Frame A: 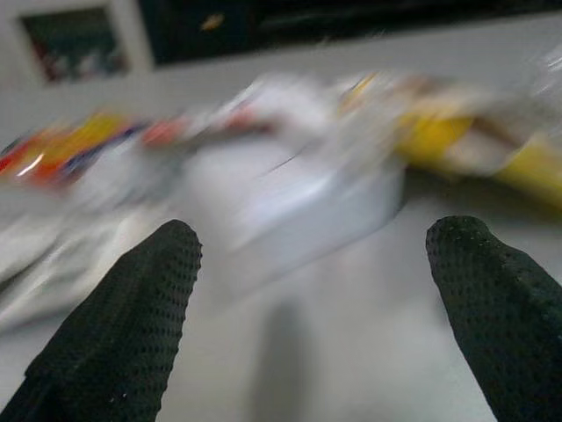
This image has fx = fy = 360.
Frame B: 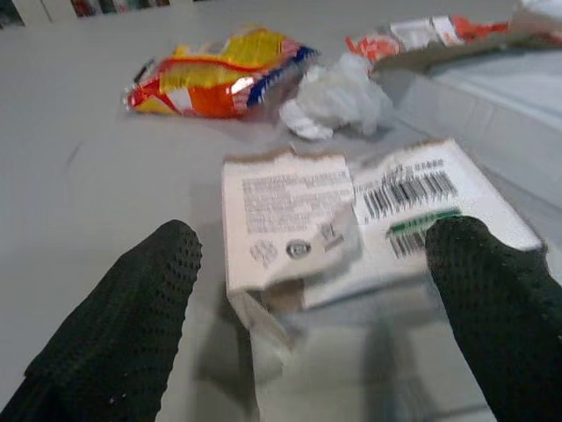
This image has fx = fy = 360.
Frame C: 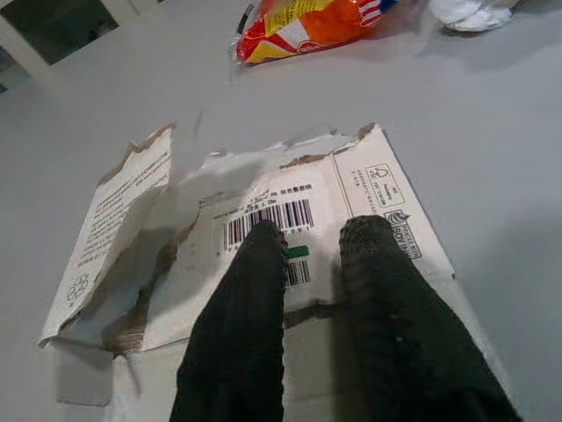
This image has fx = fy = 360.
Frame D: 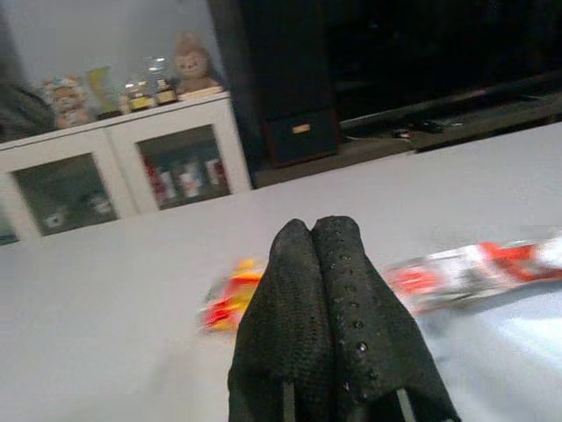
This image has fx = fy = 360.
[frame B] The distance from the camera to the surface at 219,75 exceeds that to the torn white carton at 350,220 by 12.0 cm.
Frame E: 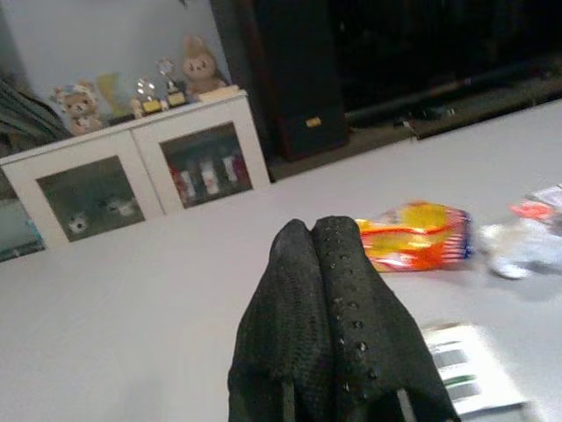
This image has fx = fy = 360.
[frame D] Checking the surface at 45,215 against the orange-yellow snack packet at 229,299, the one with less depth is the orange-yellow snack packet at 229,299.
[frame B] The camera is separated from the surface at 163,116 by 25.1 cm.
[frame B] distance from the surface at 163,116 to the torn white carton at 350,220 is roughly 17.8 cm
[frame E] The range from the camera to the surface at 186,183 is 119.2 cm.
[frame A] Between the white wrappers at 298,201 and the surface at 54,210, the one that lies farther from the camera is the surface at 54,210.
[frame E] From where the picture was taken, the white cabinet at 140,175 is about 109.9 cm away.
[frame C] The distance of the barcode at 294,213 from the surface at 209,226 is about 3.5 cm.
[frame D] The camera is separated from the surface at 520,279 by 22.8 cm.
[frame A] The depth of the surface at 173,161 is 24.5 cm.
